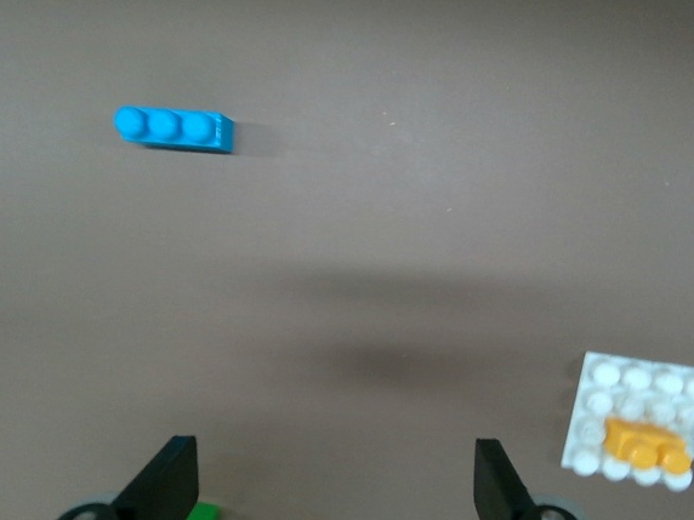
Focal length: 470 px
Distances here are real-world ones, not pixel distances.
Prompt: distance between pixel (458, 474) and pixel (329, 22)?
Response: About 0.486 metres.

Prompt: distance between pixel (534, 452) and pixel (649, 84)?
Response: About 0.389 metres.

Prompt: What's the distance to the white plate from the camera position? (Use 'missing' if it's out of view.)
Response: About 0.452 metres.

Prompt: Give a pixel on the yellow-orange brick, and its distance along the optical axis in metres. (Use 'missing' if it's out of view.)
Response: (644, 446), 0.423 metres

